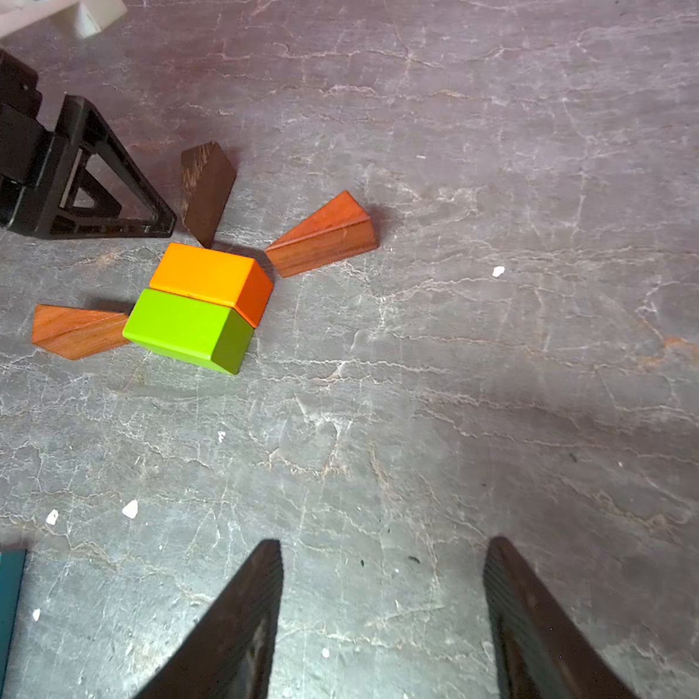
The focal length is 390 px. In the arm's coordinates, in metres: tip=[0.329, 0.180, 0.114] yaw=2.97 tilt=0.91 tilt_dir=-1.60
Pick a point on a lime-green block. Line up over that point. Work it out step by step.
Lime-green block: at (192, 331)
Going straight down, the gripper lands at: (420, 552)
Gap right in the image ≈ -0.118 m
Gap up in the image ≈ 0.100 m
Image right, in the arm's axes = (cos(yaw), sin(yaw)) = (cos(2.97), sin(2.97)) = (-0.985, 0.171)
Image up, in the arm's axes = (-sin(yaw), cos(yaw)) = (-0.171, -0.985)
Move = gap right · image right + gap up · image up = -0.118 · (-0.985, 0.171) + 0.100 · (-0.171, -0.985) = (0.099, -0.119) m
Goal = tip + move = (0.329, 0.180) + (0.099, -0.119) = (0.428, 0.061) m
Distance to move = √(0.099² + (-0.119)²) = 0.155 m
Lined up already (within 0.02 m)? 0.155 ≥ 0.02, so no
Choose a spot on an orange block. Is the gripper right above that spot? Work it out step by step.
Orange block: at (219, 278)
Going straight down, the gripper lands at: (420, 552)
Gap right in the image ≈ -0.106 m
Gap up in the image ≈ 0.131 m
Image right, in the arm's axes = (cos(yaw), sin(yaw)) = (cos(2.97), sin(2.97)) = (-0.985, 0.171)
Image up, in the arm's axes = (-sin(yaw), cos(yaw)) = (-0.171, -0.985)
Move = gap right · image right + gap up · image up = -0.106 · (-0.985, 0.171) + 0.131 · (-0.171, -0.985) = (0.082, -0.147) m
Goal = tip + move = (0.329, 0.180) + (0.082, -0.147) = (0.411, 0.033) m
Distance to move = √(0.082² + (-0.147)²) = 0.168 m
Lined up (within 0.02 m)? 0.168 ≥ 0.02, so no
